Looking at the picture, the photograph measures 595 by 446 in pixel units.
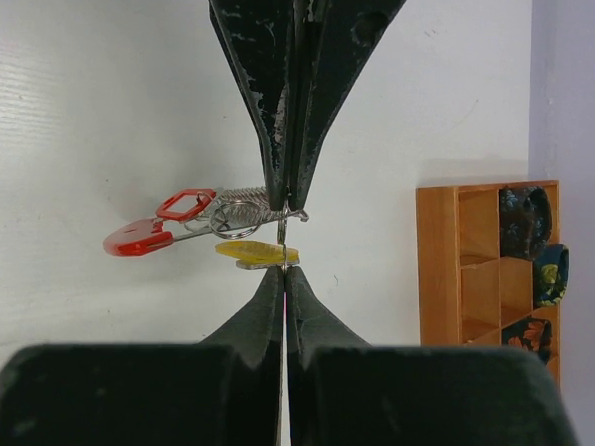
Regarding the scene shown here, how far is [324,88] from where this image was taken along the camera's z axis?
0.345ft

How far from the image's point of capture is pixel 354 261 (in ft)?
1.254

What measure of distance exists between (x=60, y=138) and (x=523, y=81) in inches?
23.77

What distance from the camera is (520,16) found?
0.564 meters

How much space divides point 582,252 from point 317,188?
443 mm

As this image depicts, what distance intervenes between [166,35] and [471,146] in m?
0.389

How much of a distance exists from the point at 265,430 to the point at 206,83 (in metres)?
0.273

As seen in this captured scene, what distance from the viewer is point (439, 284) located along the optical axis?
41.9 centimetres

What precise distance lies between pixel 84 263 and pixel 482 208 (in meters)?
0.416

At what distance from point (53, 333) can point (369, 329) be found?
28.0cm

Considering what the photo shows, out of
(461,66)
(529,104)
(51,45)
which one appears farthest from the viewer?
(529,104)

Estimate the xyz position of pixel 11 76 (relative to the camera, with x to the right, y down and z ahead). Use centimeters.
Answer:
(-16.4, -8.4, 22.0)

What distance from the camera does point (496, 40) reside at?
1.734 feet

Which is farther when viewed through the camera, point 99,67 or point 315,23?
point 99,67

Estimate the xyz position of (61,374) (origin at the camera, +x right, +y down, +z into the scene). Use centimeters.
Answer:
(-2.0, 1.3, 3.1)

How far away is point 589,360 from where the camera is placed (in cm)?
55.2

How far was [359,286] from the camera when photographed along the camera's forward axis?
1.272ft

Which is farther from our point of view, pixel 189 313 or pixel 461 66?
pixel 461 66

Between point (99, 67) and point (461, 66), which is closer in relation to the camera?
point (99, 67)

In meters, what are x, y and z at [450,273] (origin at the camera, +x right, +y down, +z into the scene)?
(0.159, 0.053, 0.408)

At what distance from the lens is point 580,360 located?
1.840 feet

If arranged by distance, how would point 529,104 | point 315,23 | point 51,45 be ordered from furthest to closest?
point 529,104 → point 51,45 → point 315,23

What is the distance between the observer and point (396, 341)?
422 mm
